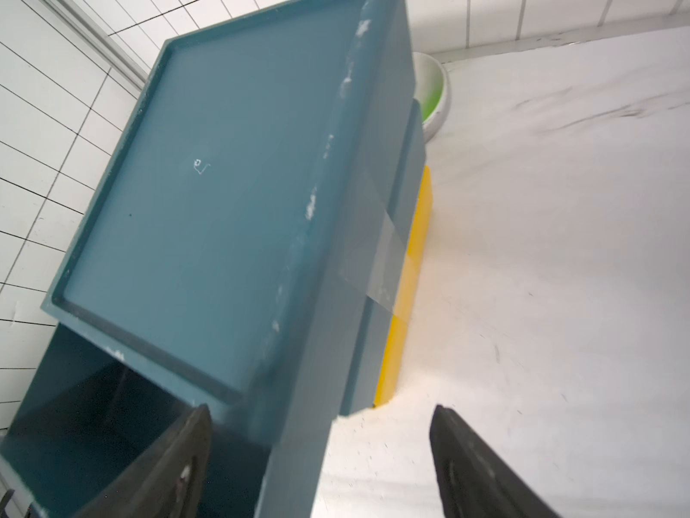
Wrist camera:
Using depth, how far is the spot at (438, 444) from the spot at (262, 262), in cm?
8.9 cm
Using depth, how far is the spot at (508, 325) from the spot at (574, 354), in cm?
4.9 cm
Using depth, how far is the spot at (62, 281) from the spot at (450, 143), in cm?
39.2 cm
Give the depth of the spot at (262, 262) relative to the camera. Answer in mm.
123 mm
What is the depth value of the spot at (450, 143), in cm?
36.5 cm
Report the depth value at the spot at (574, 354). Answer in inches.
10.3 in
